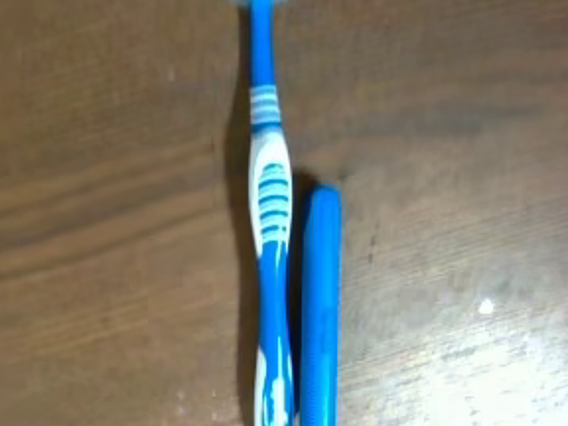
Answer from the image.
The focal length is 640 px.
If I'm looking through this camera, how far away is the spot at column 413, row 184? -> Roughly 22.4 centimetres from the viewpoint.
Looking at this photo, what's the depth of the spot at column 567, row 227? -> The camera is 24.0 centimetres from the spot at column 567, row 227.
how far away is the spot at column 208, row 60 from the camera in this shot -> Close to 20.3 centimetres.
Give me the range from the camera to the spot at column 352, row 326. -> It's about 22.7 centimetres away.
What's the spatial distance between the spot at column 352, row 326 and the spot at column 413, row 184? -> It comes to 5.1 centimetres.
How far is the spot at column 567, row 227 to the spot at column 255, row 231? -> Around 10.7 centimetres.
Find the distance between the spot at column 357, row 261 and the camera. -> Roughly 22.4 centimetres from the viewpoint.
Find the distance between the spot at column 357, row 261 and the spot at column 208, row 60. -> They're about 8.3 centimetres apart.
